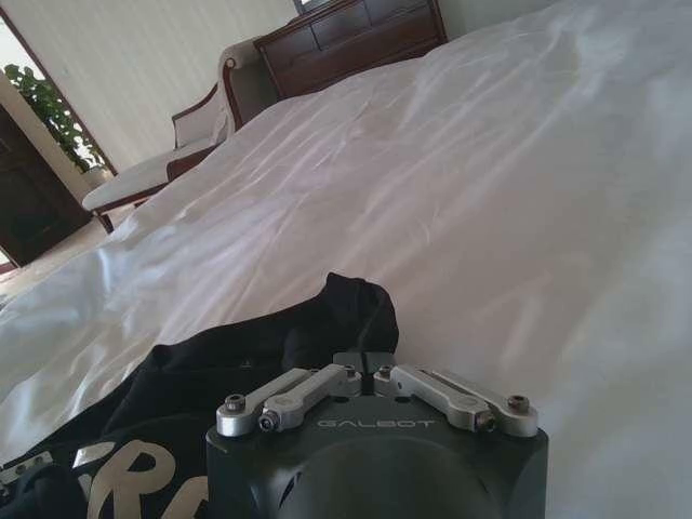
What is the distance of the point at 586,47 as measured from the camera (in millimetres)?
626

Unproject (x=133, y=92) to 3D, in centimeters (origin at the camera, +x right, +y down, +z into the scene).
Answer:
(-173.5, -143.4, 353.2)

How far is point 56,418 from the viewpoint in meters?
0.375

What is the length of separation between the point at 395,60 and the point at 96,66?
99.91 inches

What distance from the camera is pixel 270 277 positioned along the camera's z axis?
16.41 inches

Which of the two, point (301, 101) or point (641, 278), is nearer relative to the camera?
point (641, 278)

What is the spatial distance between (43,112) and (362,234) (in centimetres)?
552.8

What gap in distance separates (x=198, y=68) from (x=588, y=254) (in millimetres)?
3626

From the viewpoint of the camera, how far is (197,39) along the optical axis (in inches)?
125.50

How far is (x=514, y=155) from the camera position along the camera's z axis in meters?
0.429

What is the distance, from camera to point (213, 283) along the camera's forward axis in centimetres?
47.3

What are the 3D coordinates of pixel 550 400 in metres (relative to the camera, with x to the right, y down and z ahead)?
(0.106, 0.069, 0.211)

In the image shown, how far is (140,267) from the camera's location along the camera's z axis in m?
0.619

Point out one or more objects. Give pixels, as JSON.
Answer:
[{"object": "shirt", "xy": [270, 347]}]

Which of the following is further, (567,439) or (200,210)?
(200,210)

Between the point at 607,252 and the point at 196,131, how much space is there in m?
3.642

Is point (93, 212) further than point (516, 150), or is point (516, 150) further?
point (93, 212)

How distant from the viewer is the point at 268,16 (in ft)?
9.858
